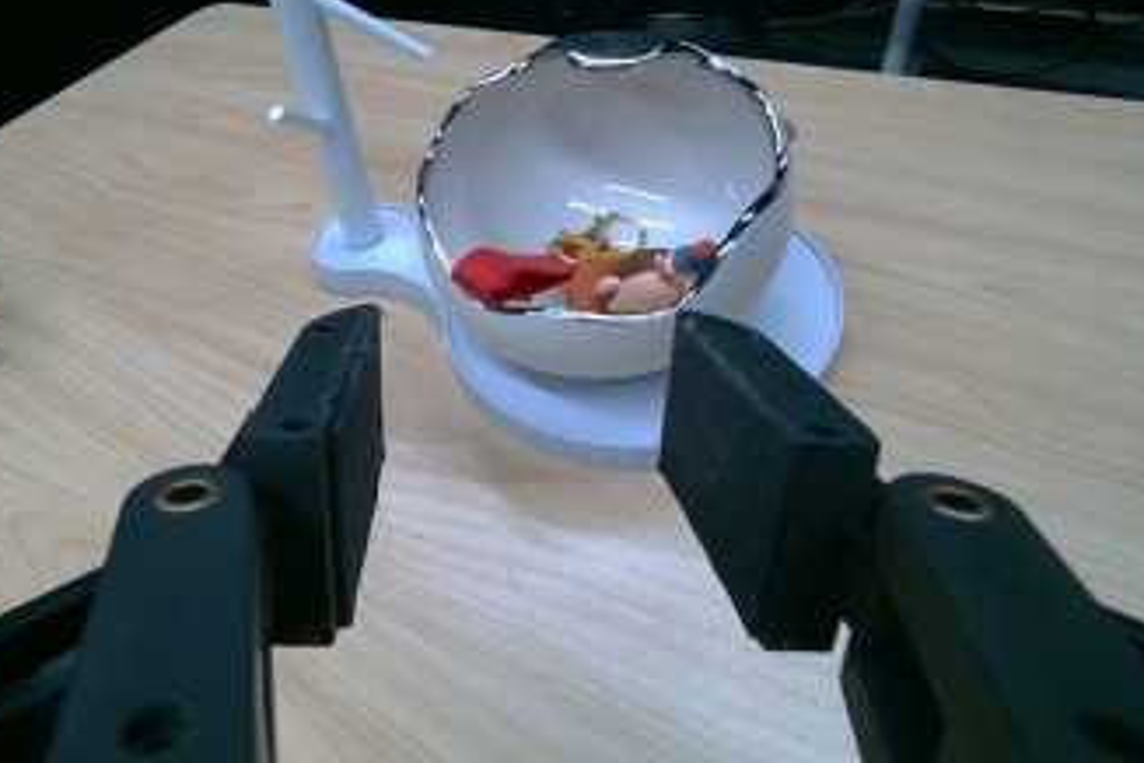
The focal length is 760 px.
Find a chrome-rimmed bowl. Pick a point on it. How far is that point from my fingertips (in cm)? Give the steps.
Where the fingertips would meet: at (523, 401), depth: about 11.2 cm
Chrome-rimmed bowl: at (617, 127), depth: about 32.3 cm
Ahead = object depth - fingertip depth = 32.3 - 11.2 = 21.1 cm
Right of the fingertips: about 5.7 cm
Down from the fingertips: about -10.1 cm
Distance = sqrt(ahead^2 + right^2 + down^2) = sqrt(21.1^2 + 5.7^2 + (-10.1)^2) = 24.1 cm
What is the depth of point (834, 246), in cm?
35.3
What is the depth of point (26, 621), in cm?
6.6
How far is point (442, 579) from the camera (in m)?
0.268
